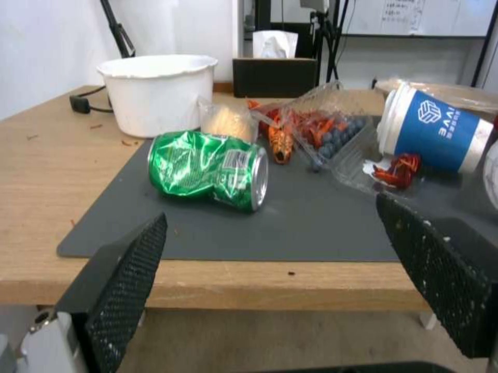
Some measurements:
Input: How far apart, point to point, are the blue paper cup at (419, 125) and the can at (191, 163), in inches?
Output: 12
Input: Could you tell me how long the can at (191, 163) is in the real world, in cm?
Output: 14
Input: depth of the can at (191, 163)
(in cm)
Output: 31
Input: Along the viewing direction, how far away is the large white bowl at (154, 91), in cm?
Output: 42
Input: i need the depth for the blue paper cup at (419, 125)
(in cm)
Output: 35
